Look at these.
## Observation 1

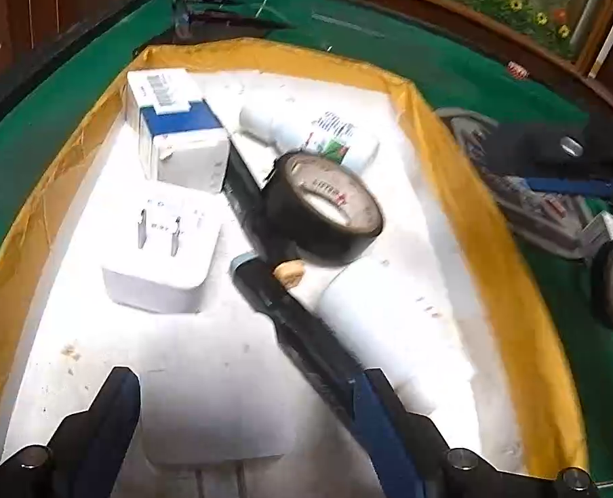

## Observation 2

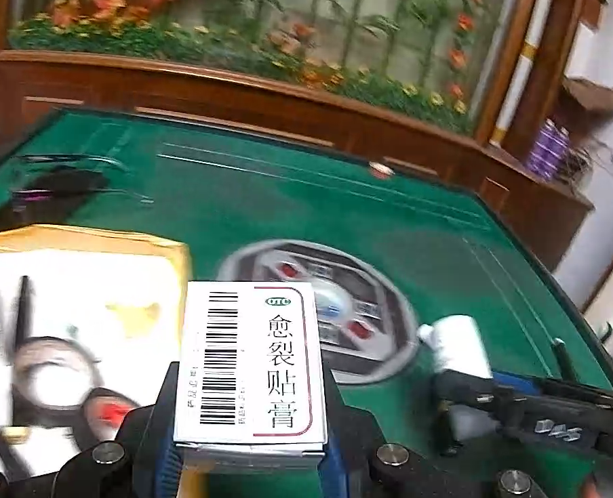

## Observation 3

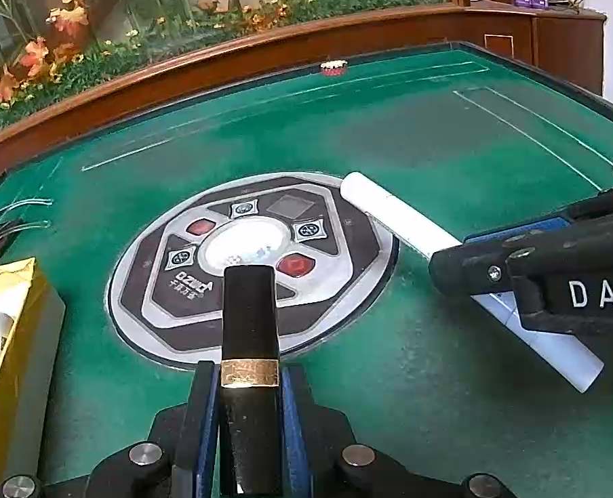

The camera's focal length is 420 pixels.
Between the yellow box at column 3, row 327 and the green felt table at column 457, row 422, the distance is 21.8 centimeters.
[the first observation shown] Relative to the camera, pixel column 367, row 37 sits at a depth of 47.0 centimeters.
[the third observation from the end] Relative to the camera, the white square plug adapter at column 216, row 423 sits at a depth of 12.8 centimeters.
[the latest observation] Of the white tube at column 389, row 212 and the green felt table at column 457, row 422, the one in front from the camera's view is the green felt table.
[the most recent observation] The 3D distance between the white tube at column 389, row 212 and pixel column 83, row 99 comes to 121.4 centimeters.
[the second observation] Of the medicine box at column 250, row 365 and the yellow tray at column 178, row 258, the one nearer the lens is the medicine box.
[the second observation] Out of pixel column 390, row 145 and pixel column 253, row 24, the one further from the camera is pixel column 390, row 145.
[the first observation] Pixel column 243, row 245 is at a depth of 18.4 centimeters.
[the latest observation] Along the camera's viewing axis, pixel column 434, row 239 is 17.0 centimeters out.
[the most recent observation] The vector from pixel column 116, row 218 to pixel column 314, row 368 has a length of 24.5 centimeters.
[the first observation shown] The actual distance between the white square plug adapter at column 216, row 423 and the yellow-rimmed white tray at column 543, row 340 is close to 12.2 centimeters.
